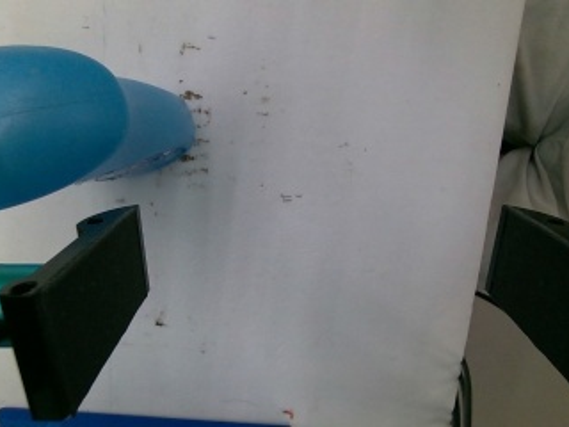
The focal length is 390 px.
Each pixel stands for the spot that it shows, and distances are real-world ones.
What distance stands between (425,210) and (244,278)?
0.153m

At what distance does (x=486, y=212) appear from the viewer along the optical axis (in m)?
0.306

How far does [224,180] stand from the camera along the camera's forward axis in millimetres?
293

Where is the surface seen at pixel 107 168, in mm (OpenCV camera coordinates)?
(-73, -19, 158)

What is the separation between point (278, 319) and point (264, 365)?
0.043 m

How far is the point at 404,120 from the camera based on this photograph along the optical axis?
29.0 cm

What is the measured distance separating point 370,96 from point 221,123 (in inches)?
4.42

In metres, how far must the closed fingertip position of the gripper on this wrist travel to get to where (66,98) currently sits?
0.095

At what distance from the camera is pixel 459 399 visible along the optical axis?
1.107 feet

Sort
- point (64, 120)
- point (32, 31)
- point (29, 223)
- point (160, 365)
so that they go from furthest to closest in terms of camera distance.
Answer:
point (160, 365)
point (29, 223)
point (32, 31)
point (64, 120)

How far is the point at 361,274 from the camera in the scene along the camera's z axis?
0.311 meters

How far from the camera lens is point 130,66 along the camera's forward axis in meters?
0.275

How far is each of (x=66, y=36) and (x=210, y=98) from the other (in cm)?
10.9

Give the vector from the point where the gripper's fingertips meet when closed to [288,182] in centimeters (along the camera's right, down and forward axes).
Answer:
(-0.6, -3.1, 18.2)

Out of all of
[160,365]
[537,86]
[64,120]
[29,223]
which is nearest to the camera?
[64,120]

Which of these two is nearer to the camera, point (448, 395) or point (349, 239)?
point (349, 239)

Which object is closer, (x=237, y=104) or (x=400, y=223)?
(x=237, y=104)

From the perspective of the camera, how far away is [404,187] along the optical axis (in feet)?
0.982

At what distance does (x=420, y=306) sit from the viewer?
31.8 centimetres

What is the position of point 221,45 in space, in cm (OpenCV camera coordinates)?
(-4.5, -12.0, 27.5)

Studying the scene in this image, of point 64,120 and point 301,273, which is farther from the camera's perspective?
point 301,273

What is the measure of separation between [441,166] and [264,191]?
0.454 feet

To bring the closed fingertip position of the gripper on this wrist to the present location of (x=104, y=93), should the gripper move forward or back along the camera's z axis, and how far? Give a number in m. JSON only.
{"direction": "forward", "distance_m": 0.025}

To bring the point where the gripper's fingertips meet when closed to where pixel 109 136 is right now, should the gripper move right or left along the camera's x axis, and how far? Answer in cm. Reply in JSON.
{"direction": "left", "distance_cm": 7.3}

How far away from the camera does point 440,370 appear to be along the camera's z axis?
329 mm

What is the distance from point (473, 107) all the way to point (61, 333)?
0.306 metres

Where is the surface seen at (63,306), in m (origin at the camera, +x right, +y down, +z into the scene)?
(-0.038, 0.016, 0.066)
